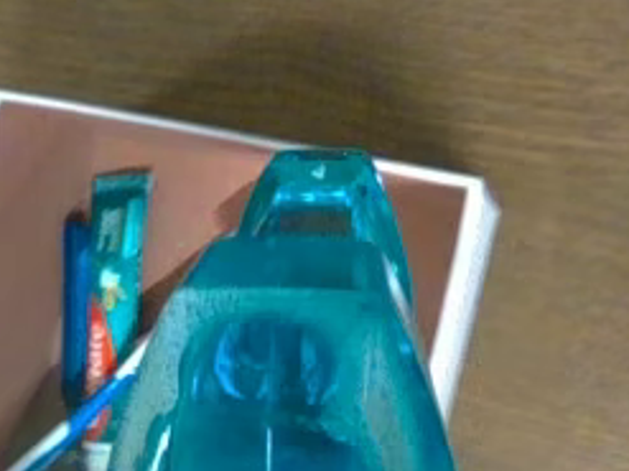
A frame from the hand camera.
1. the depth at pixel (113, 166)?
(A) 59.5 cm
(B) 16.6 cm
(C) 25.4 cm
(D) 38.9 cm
D
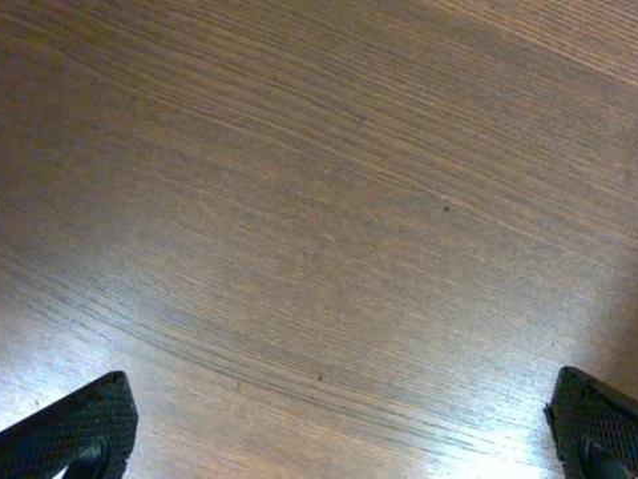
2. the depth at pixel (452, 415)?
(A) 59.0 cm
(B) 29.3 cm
B
